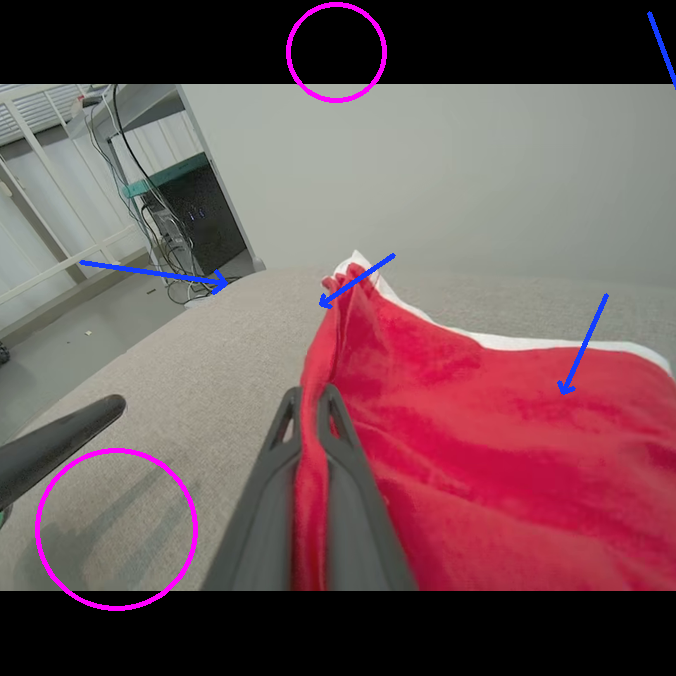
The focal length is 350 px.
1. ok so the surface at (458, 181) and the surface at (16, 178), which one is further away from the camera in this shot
That would be the surface at (16, 178).
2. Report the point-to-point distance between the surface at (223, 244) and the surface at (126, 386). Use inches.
Somewhere around 55.4 inches.
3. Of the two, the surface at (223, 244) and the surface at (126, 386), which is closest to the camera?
The surface at (126, 386) is in front.
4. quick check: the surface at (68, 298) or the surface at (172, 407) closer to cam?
The closer one is the surface at (172, 407).
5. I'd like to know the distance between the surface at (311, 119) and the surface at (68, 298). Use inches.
They're about 79.1 inches apart.
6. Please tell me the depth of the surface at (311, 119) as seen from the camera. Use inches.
26.0 inches or so.
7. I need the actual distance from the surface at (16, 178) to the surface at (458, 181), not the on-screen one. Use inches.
It's about 85.6 inches.
